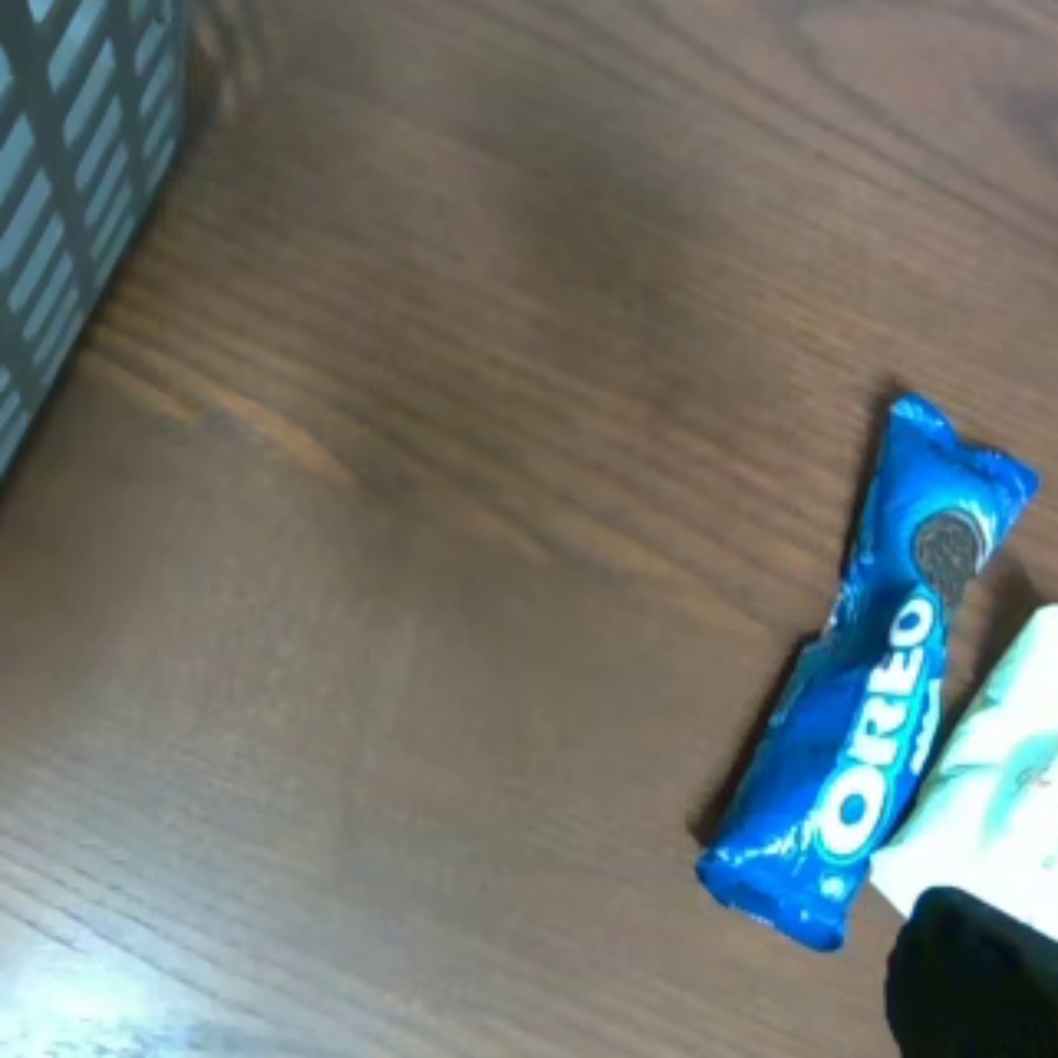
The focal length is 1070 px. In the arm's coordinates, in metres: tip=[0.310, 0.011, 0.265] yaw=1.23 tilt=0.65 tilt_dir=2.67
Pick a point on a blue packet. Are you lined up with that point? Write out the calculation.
Blue packet: pixel (819, 805)
Spot straight below the gripper: (289, 816)
Gap right in the picture ≈ 0.169 m
Gap up in the picture ≈ 0.006 m
Picture right, in the arm's axes = (cos(yaw), sin(yaw)) = (cos(1.23), sin(1.23)) = (0.334, 0.942)
Picture up, in the arm's axes = (-sin(yaw), cos(yaw)) = (-0.942, 0.334)
Move = gap right × picture right + gap up × picture up = 0.169 × (0.334, 0.942) + 0.006 × (-0.942, 0.334) = (0.051, 0.161) m
Target = tip + move = (0.310, 0.011) + (0.051, 0.161) = (0.361, 0.172) m
Distance to move = √(0.051² + 0.161²) = 0.169 m
Lined up (within 0.02 m)? 0.169 ≥ 0.02, so no
